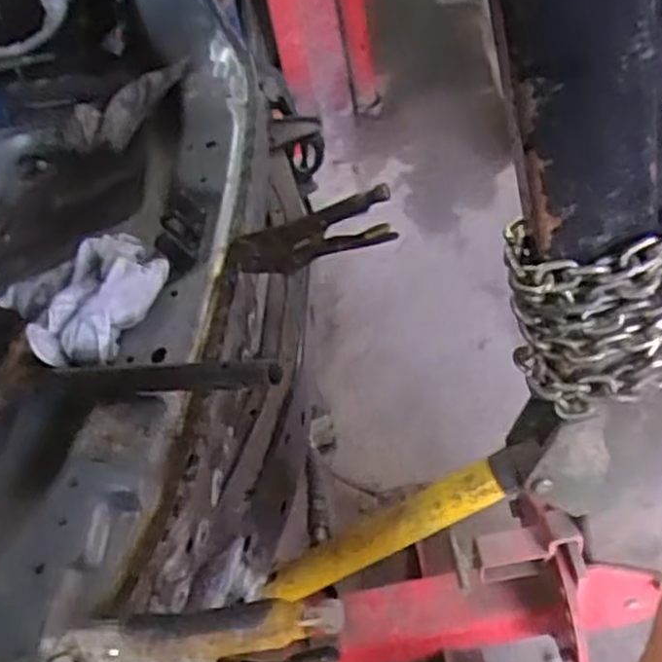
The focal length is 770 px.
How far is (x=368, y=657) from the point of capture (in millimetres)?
1186

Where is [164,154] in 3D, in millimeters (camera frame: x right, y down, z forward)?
(-258, -274, 1201)

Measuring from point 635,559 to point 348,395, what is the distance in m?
0.692

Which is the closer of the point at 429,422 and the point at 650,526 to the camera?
the point at 650,526

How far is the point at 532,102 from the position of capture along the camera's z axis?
62.6 centimetres

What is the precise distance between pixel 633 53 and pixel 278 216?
0.563 meters

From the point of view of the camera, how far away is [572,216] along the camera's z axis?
2.289ft

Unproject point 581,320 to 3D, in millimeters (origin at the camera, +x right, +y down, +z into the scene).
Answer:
(250, -10, 758)

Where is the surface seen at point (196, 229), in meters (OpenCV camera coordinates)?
(-0.155, -0.117, 0.892)

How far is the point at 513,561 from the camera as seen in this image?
108.0 centimetres

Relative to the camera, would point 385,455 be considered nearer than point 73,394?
No

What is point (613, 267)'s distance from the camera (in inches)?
28.44

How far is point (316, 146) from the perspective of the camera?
123.7cm

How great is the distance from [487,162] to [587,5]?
1.637 metres

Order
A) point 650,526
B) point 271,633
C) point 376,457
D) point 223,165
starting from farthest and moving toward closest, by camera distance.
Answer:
1. point 376,457
2. point 650,526
3. point 223,165
4. point 271,633

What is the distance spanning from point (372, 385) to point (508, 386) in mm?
301

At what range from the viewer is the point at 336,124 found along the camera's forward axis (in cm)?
236.1

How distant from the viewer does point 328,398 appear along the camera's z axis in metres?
1.608

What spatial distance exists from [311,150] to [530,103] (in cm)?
65.9

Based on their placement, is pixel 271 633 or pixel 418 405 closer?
pixel 271 633

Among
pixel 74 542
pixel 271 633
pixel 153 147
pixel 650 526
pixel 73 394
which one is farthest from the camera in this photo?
pixel 153 147

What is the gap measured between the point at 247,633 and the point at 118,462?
260 millimetres

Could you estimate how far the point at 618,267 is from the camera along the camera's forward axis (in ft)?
2.367
